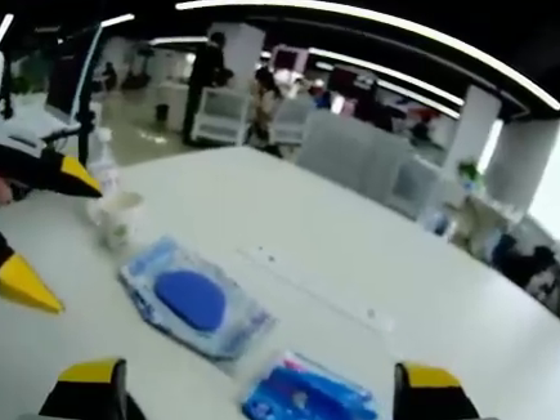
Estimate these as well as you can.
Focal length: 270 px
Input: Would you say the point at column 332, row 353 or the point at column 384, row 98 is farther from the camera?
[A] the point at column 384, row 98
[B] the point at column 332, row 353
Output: A
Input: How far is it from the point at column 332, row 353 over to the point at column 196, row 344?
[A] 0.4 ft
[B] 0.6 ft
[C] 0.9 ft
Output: B
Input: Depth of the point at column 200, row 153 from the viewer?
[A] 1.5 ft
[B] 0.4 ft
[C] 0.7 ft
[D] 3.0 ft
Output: D
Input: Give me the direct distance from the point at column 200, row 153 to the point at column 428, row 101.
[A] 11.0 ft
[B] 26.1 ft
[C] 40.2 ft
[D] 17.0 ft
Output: D
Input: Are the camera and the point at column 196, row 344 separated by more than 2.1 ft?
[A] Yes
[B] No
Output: B
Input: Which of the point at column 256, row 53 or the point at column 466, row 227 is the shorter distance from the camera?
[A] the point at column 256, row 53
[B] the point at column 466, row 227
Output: B
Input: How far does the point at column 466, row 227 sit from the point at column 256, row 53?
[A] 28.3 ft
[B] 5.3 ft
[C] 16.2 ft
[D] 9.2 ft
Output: C
